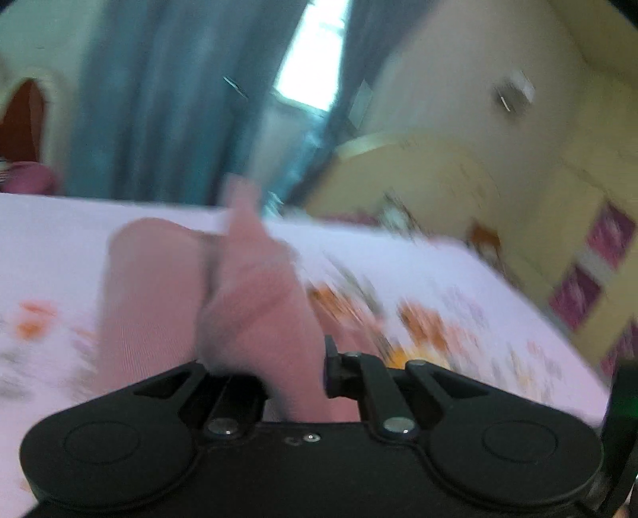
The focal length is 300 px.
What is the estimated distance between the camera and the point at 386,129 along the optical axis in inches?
53.28

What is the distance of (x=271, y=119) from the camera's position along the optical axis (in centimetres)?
118.3

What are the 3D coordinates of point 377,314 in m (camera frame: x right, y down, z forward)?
(0.088, 0.060, 0.402)

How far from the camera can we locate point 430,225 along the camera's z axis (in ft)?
5.692

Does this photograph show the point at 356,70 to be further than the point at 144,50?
Yes

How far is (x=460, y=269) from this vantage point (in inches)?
26.36

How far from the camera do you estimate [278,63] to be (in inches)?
37.25

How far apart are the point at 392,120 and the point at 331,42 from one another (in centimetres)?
50.8

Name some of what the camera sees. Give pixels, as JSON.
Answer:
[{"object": "bed", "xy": [52, 247]}]

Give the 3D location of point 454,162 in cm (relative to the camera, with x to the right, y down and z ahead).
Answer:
(84.4, -64.8, 155.5)

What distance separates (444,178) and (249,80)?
1.215 m

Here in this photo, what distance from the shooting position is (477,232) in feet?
6.121

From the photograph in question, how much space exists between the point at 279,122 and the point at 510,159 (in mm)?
1680

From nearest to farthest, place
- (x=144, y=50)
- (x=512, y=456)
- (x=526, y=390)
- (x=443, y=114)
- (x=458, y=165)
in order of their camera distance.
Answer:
1. (x=512, y=456)
2. (x=526, y=390)
3. (x=144, y=50)
4. (x=443, y=114)
5. (x=458, y=165)

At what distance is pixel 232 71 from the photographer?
0.937 m

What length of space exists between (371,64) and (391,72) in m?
0.166

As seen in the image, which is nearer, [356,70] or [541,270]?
[356,70]

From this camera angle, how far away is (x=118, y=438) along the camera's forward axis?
0.048 metres
